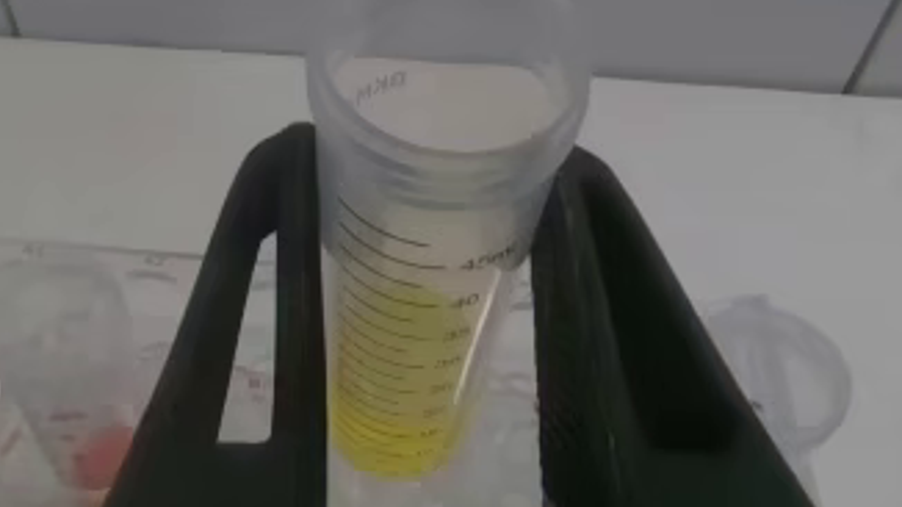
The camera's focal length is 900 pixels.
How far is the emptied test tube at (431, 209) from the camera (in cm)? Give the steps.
True span ≈ 2.9 cm
Edge pixels: (318, 167), (530, 247)
Apparent span = √((530 - 318)² + (247 - 167)²) = 227 px
Depth = focal length · true span / apparent span = 900 · 2.9 / 227 = 11.5 cm
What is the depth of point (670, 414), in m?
0.083
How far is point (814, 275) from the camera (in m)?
0.345
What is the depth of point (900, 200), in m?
0.372
